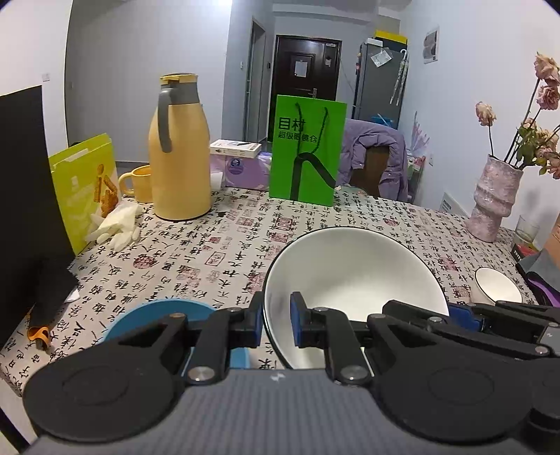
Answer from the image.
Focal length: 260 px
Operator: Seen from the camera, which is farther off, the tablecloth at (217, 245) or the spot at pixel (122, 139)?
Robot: The spot at pixel (122, 139), it's more distant.
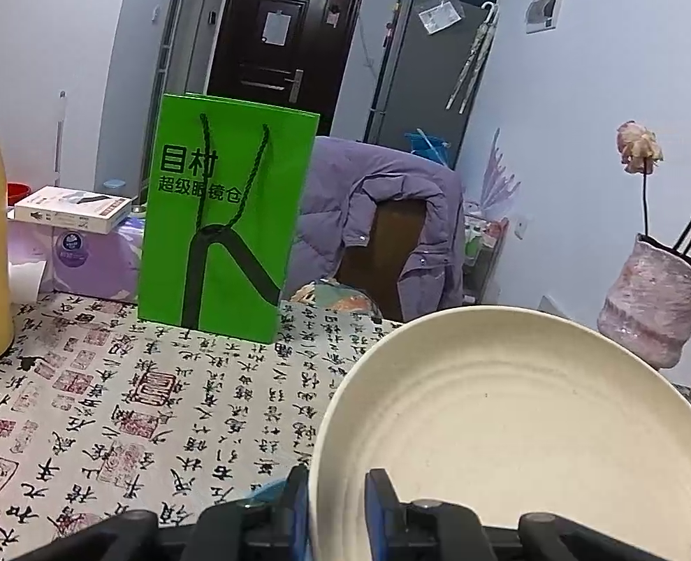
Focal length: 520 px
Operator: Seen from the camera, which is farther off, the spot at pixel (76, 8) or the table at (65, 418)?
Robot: The spot at pixel (76, 8), it's more distant.
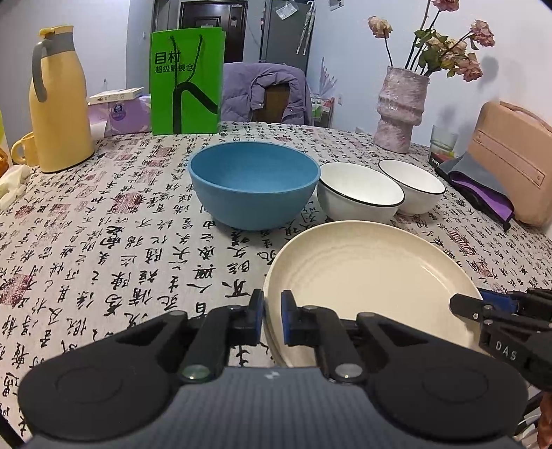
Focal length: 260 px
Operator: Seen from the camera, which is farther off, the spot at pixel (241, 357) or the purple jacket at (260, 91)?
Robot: The purple jacket at (260, 91), it's more distant.
